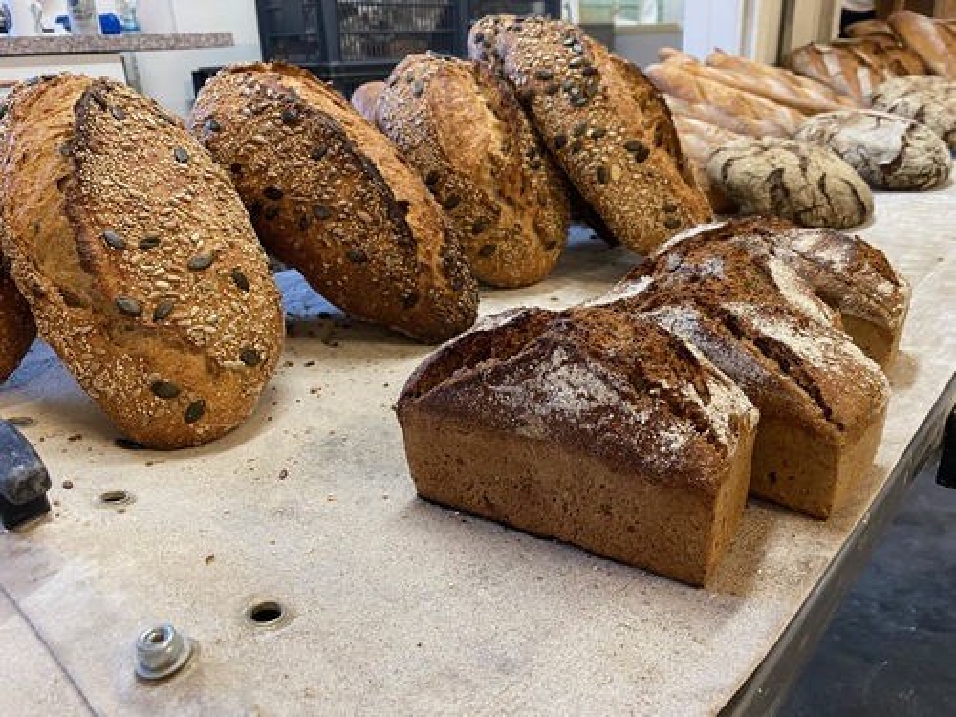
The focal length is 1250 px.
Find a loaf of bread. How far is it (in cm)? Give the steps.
Position in the image: (586, 434)
Opposite edges: (406, 385), (746, 484)
Apparent span = sqrt((746 - 406)^2 + (484 - 385)^2) = 354 px
Physical span: about 18.0 cm
Distance = focal length * physical span / apparent span = 1250 * 18.0 / 354 = 63.6 cm
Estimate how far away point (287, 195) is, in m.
0.888
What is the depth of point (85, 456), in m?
0.750
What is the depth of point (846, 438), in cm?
64.8
